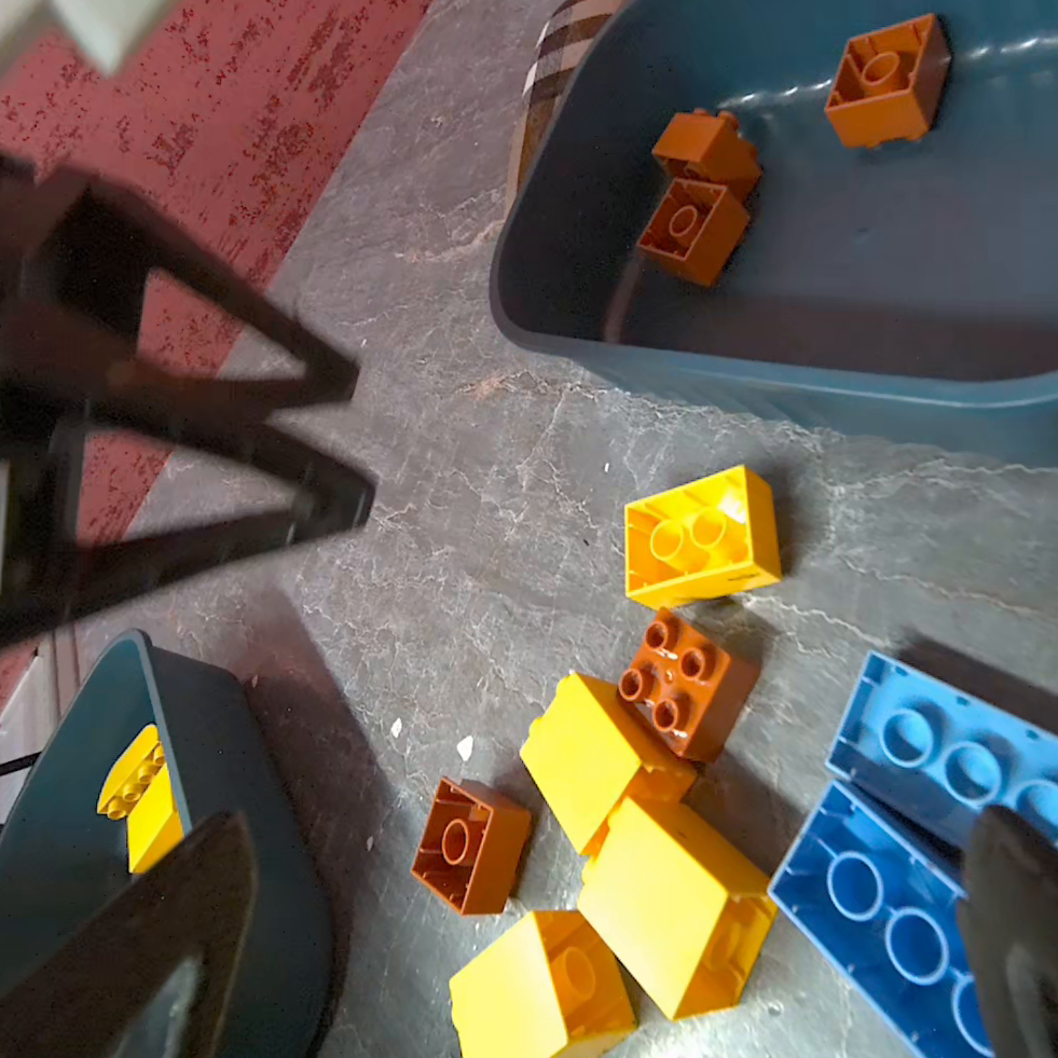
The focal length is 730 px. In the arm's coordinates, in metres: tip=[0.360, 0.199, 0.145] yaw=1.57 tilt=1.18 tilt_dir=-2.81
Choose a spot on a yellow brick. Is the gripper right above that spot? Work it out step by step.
Yellow brick: pixel (676, 907)
Spot straight below the gripper: (886, 899)
Gap right in the image ≈ -0.051 m
Gap up in the image ≈ 0.001 m
Image right, in the arm's axes = (cos(yaw), sin(yaw)) = (cos(1.57), sin(1.57)) = (0.001, 1.000)
Image up, in the arm's axes = (-sin(yaw), cos(yaw)) = (-1.000, 0.001)
Move = gap right * image right + gap up * image up = -0.051 * (0.001, 1.000) + 0.001 * (-1.000, 0.001) = (-0.001, -0.051) m
Goal = tip + move = (0.360, 0.199) + (-0.001, -0.051) = (0.359, 0.148) m
Length of the move = sqrt((-0.001)^2 + (-0.051)^2) = 0.051 m
Lined up (within 0.02 m)? 0.051 >= 0.02, so no
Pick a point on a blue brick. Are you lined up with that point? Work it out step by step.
Blue brick: pixel (928, 750)
Spot straight below the gripper: (886, 899)
Gap right in the image ≈ 0.015 m
Gap up in the image ≈ 0.030 m
Image right, in the arm's axes = (cos(yaw), sin(yaw)) = (cos(1.57), sin(1.57)) = (0.001, 1.000)
Image up, in the arm's axes = (-sin(yaw), cos(yaw)) = (-1.000, 0.001)
Move = gap right * image right + gap up * image up = 0.015 * (0.001, 1.000) + 0.030 * (-1.000, 0.001) = (-0.030, 0.015) m
Goal = tip + move = (0.360, 0.199) + (-0.030, 0.015) = (0.330, 0.214) m
Length of the move = sqrt((-0.030)^2 + 0.015^2) = 0.034 m
Lined up (within 0.02 m)? 0.034 >= 0.02, so no
